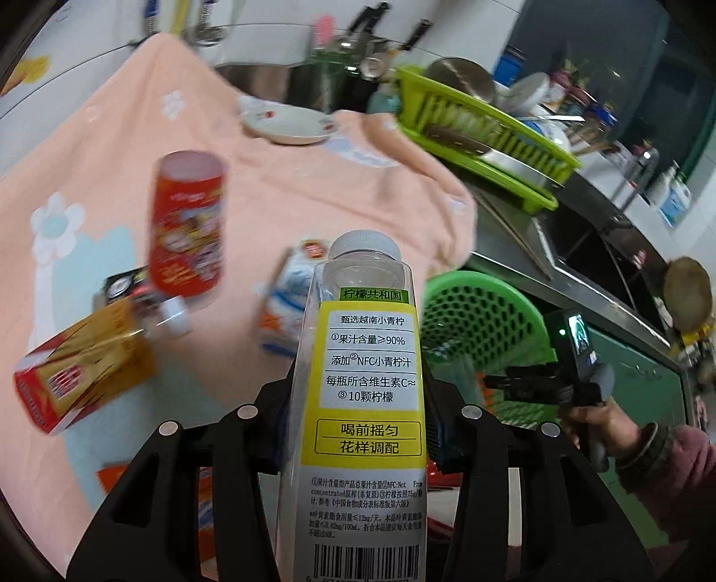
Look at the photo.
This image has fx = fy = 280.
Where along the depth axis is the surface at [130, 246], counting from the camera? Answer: 23.8 cm
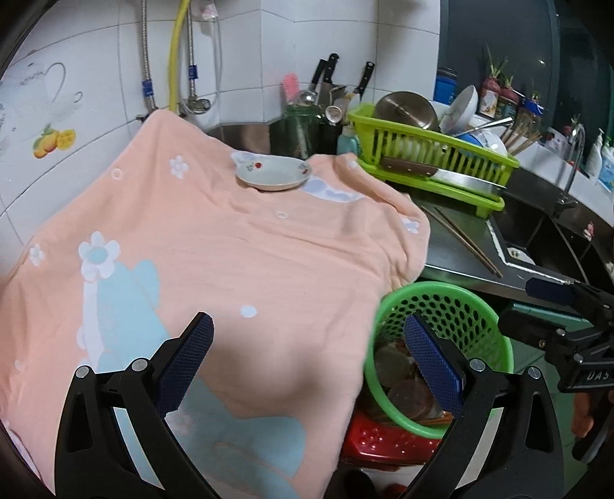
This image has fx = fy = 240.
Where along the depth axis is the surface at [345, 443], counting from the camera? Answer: 37.7 cm
